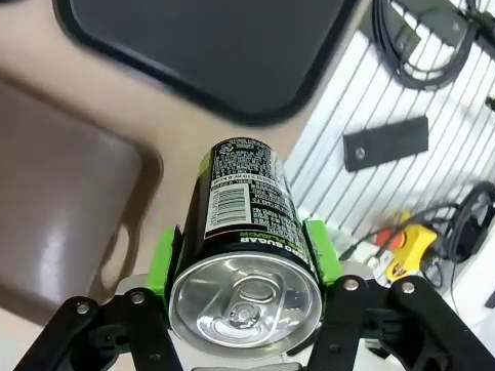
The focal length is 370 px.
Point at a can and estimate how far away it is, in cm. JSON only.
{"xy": [246, 301], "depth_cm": 10.7}
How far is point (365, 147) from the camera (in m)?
0.543
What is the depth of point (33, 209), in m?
0.357
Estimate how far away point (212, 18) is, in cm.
32.9
